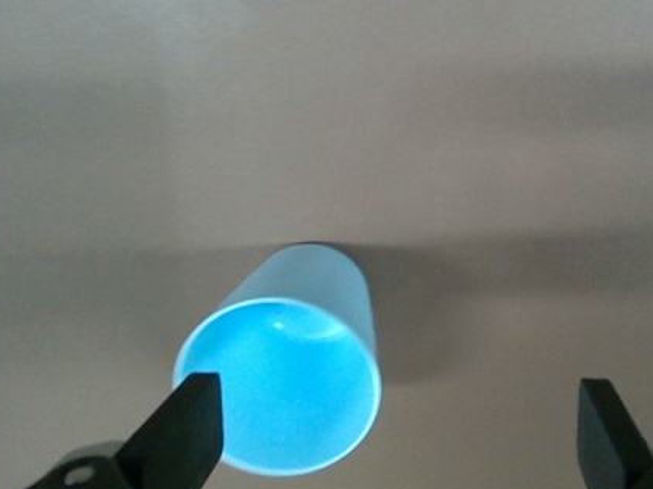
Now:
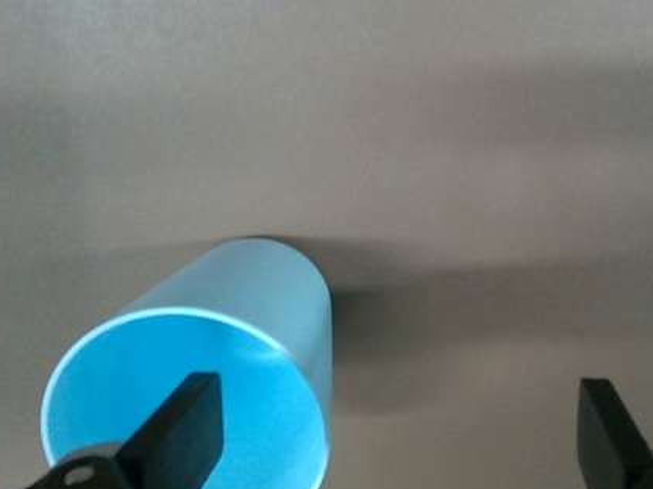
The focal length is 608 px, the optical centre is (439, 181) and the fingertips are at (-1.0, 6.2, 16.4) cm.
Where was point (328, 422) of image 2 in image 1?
[377, 381]
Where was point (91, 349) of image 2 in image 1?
[205, 334]
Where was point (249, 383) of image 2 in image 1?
[311, 357]
